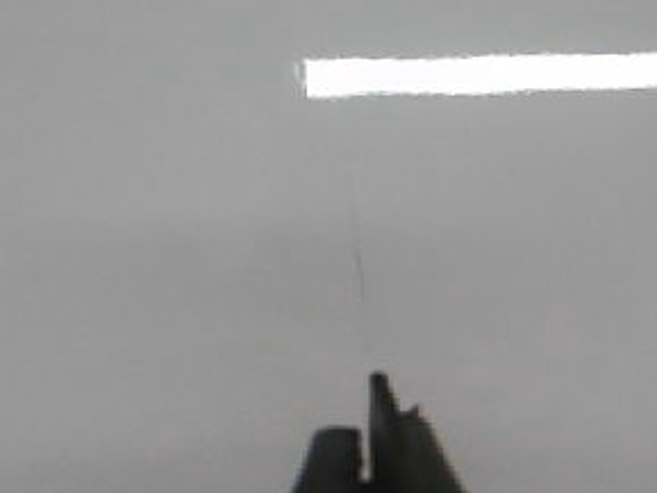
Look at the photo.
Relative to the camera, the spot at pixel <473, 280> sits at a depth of 0.316 m.
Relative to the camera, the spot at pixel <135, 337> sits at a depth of 0.324 m.
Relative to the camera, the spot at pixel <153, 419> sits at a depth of 0.326 m.
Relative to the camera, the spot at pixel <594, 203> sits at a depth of 0.312 m.
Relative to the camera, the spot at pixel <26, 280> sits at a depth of 0.324 m.
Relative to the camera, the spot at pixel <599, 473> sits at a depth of 0.321 m.
